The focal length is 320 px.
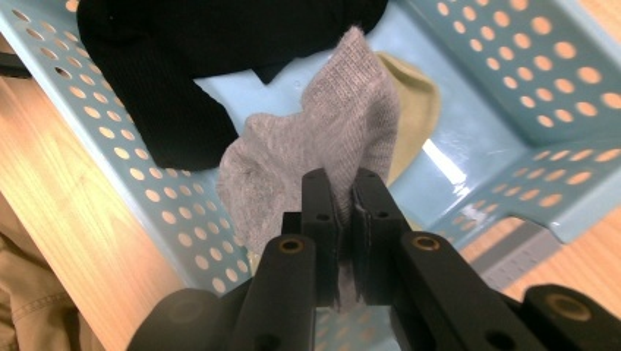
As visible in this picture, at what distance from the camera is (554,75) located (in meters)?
0.153

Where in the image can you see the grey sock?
(322, 154)

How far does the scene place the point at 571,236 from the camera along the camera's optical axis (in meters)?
0.127

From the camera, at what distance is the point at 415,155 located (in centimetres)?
20.2

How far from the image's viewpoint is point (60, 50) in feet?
0.633

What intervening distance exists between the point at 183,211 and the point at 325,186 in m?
0.118

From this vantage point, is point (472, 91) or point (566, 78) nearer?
point (566, 78)

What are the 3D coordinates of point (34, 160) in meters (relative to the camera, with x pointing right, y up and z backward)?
(-0.231, 0.013, -0.265)

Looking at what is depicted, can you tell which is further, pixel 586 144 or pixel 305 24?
pixel 305 24

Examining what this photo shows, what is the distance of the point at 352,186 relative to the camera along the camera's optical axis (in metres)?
0.104

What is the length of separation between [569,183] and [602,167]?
0.043 ft

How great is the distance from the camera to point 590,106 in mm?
148

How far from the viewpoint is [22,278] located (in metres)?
0.347

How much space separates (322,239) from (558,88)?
0.155m

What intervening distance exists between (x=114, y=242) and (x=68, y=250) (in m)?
0.045

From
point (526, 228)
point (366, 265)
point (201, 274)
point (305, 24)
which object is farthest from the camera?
point (305, 24)

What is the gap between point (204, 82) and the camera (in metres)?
0.236

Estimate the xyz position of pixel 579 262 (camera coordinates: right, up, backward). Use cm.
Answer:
(17.0, -5.5, -20.0)
